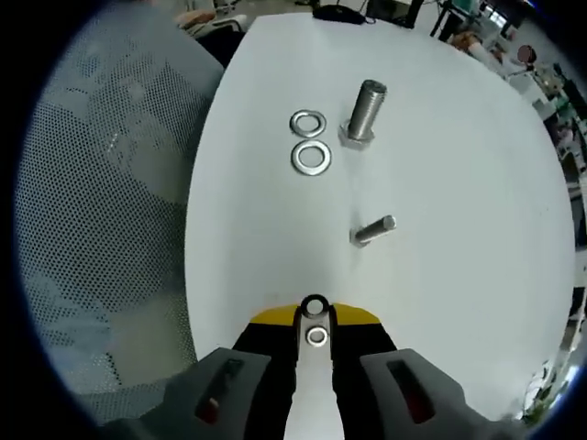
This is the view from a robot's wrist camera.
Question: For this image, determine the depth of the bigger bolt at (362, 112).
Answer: roughly 5.1 inches

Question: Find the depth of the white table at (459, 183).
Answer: roughly 6.9 inches

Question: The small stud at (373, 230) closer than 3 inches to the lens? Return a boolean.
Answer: false

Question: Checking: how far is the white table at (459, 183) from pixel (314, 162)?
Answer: roughly 6.8 inches

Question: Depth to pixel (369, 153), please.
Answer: roughly 6.9 inches

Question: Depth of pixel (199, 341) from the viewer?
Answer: roughly 5.4 inches

